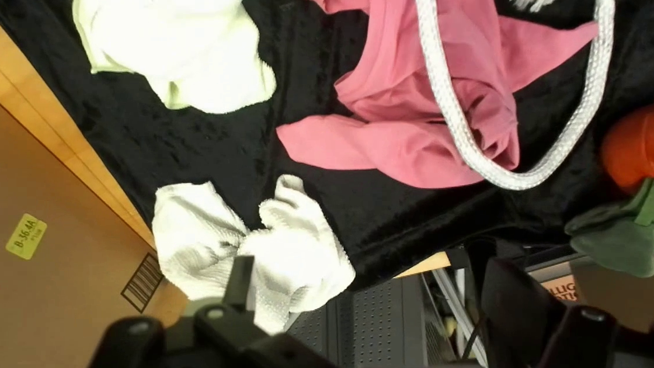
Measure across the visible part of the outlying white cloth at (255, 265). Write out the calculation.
Real size ≈ 17.8 cm
Endpoints: (208, 182), (286, 320)
Size in pixels = √((286 - 208)² + (320 - 182)²) = 159 px
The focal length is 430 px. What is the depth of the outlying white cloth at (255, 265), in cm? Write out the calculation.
Depth = focal length × real size / size in pixels = 430 × 17.8 / 159 = 48.1 cm
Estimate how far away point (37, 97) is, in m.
0.474
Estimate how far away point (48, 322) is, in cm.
43.8
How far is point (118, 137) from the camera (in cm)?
48.0
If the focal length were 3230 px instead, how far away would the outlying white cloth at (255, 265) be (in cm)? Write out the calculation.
Depth = focal length × real size / size in pixels = 3230 × 17.8 / 159 = 361.6 cm
